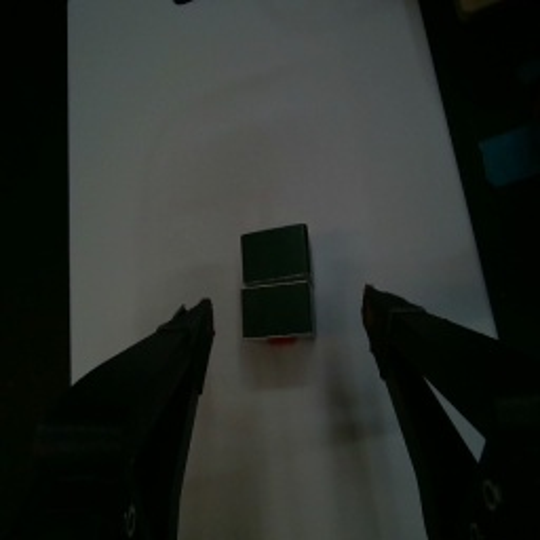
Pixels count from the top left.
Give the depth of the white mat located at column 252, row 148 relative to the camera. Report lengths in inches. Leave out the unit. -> 8.7
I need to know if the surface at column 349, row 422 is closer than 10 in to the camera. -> yes
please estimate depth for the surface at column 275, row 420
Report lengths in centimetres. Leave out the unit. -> 18.6
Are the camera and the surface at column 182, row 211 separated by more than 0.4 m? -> no
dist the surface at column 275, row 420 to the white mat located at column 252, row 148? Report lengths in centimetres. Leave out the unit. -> 13.0
